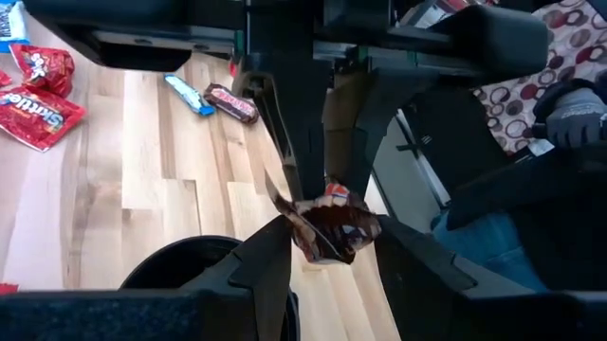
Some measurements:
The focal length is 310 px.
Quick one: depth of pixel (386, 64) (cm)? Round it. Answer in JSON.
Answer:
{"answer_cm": 11}
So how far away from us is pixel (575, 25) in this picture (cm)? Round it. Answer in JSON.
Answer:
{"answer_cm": 171}
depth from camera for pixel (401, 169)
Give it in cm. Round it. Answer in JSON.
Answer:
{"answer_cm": 240}
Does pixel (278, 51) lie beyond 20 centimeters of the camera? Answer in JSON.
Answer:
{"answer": false}
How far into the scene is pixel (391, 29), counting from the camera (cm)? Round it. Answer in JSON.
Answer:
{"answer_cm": 12}
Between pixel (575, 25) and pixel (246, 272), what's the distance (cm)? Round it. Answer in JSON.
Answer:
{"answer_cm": 240}
